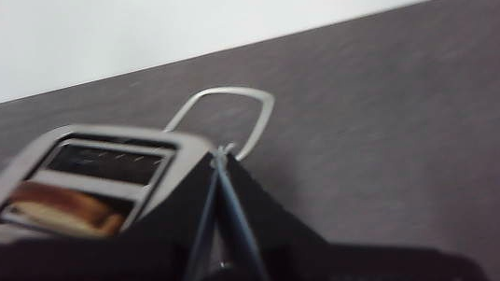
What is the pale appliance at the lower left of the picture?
It is a toaster.
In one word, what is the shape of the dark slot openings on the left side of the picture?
Rectangular
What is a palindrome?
A palindrome is a word or phrase that reads the same forwards and backwards.
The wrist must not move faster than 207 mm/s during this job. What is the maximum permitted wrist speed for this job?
207 mm/s
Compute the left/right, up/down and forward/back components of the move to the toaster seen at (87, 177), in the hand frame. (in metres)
0.141 m left, 0.178 m down and 0.250 m forward
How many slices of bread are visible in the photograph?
One slice.
